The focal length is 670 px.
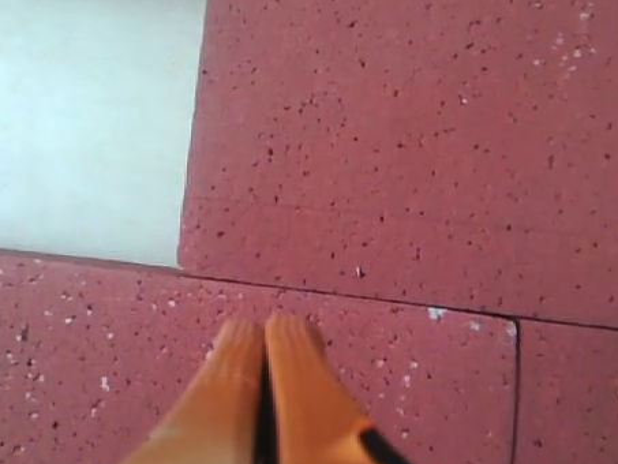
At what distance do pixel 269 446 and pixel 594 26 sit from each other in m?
0.178

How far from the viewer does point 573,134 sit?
0.709ft

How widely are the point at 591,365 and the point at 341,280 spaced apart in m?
0.079

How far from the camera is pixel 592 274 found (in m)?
0.214

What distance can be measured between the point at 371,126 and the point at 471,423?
0.320 feet

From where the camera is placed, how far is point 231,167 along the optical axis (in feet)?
0.732

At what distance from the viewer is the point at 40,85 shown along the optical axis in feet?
0.916

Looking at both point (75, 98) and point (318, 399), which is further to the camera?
point (75, 98)

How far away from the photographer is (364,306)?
0.217 meters

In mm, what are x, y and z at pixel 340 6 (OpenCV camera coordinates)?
(11, -76, 222)

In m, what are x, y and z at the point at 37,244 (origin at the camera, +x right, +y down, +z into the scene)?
(-0.113, 0.005, 0.276)

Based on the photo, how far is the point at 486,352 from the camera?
8.44 inches

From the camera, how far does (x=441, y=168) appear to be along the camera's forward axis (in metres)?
0.218

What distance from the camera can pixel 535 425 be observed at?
0.214m

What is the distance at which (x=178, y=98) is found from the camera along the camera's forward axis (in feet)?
0.900

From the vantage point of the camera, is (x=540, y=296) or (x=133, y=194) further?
(x=133, y=194)

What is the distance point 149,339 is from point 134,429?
29mm

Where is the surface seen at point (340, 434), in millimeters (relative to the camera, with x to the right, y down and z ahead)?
(4, 24, 81)

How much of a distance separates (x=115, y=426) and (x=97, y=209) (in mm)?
93

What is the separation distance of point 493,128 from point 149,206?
0.138 meters

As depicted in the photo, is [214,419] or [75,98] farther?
[75,98]

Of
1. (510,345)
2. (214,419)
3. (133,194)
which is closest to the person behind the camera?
(214,419)

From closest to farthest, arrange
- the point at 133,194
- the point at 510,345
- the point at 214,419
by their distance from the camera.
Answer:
the point at 214,419 < the point at 510,345 < the point at 133,194
